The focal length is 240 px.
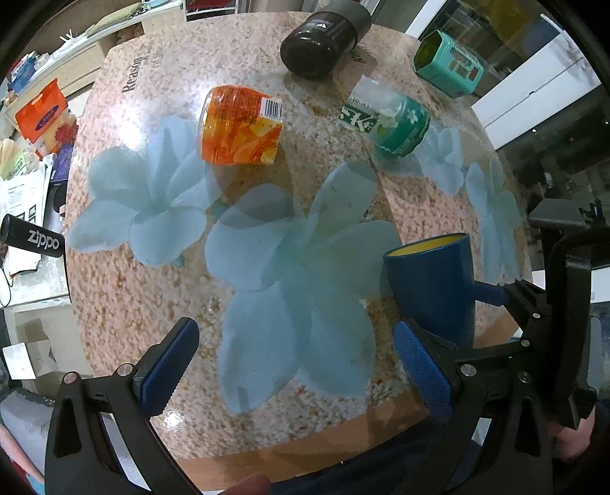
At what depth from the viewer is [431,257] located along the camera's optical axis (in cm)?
14.4

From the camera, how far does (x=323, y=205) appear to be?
7.90 inches

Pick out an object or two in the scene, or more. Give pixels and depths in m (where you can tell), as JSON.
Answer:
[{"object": "teal tin", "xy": [448, 63]}, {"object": "orange jar", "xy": [239, 126], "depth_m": 0.136}, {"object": "green bottle", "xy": [385, 122], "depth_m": 0.174}, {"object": "black canister", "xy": [324, 38]}]

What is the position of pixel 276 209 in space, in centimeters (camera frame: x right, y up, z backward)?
(-2.0, 3.6, -19.1)

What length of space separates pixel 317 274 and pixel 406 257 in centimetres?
7.3

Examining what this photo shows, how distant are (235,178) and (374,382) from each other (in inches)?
8.79

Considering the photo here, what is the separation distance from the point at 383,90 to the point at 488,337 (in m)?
0.33

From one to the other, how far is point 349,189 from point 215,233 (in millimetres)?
125

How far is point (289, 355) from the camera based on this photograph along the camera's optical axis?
0.18 m

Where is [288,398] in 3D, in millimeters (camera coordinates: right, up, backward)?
(-10, -123, -169)

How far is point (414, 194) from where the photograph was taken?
8.90 inches

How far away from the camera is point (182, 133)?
18.3cm

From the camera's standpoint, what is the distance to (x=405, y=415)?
18.8 cm

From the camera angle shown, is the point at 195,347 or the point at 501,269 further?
the point at 501,269

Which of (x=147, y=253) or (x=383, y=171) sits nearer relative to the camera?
(x=147, y=253)

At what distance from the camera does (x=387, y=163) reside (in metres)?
0.22

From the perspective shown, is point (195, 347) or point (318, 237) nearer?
point (195, 347)

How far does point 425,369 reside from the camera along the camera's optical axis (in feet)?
0.25
